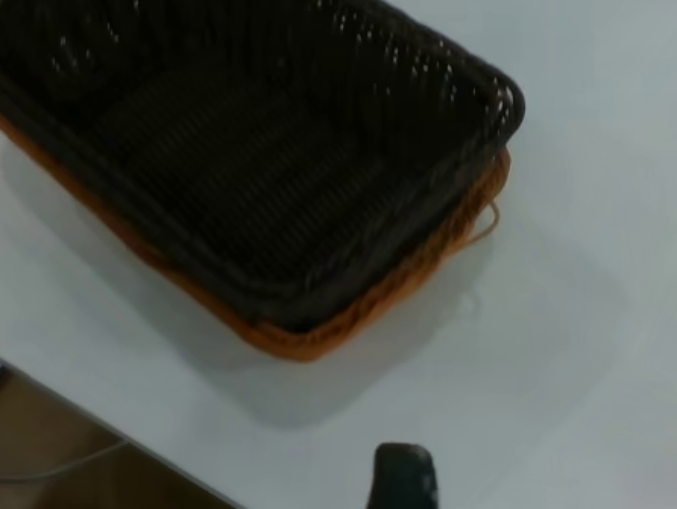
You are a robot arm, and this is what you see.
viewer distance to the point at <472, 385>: 22.0 inches
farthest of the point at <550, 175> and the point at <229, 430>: the point at <550, 175>
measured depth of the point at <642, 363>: 22.3 inches
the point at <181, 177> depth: 23.4 inches
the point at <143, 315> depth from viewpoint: 22.9 inches
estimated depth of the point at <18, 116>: 19.3 inches
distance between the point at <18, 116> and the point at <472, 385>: 11.9 inches
